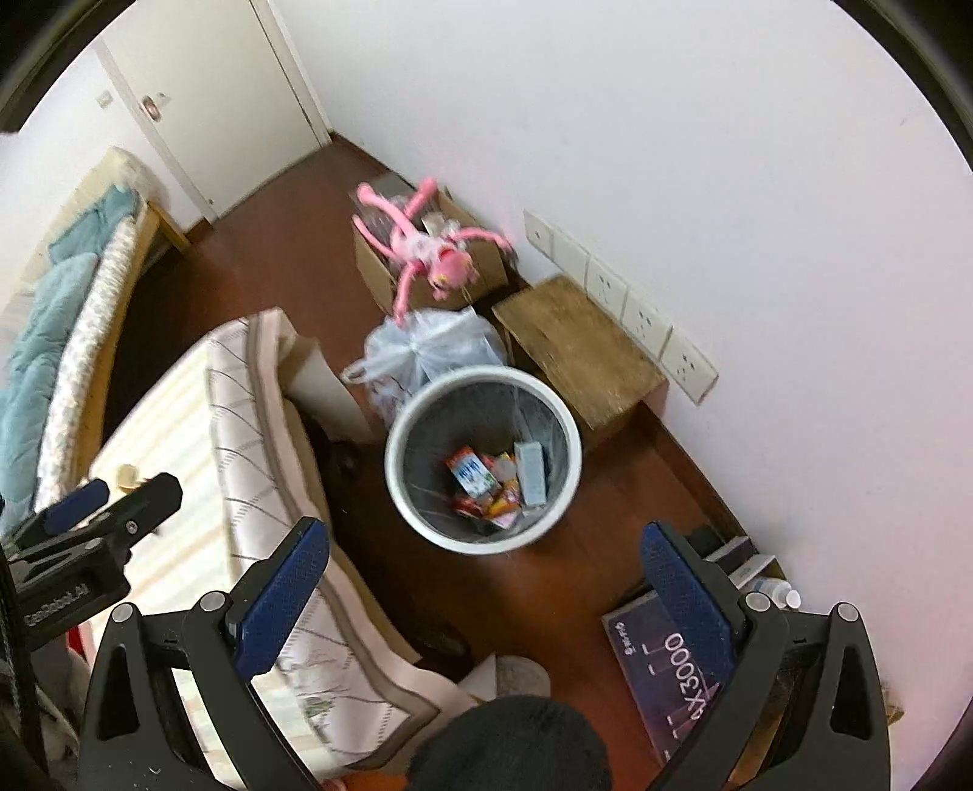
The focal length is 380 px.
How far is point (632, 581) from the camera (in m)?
0.61
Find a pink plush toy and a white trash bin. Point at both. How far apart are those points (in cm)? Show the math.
Pink plush toy: at (444, 259), depth ~ 66.3 cm
White trash bin: at (484, 407), depth ~ 58.4 cm
Offset in the image plane ~ 29.1 cm
Depth offset = 66.3 - 58.4 = 7.9 cm
Total distance = sqrt(offset in the image plane**2 + depth offset**2) = sqrt(29.1**2 + 7.9**2) = 30.2 cm
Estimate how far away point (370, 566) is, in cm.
68.3
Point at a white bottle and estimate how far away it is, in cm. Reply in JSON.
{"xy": [775, 589], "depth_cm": 36.4}
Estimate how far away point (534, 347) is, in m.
0.60
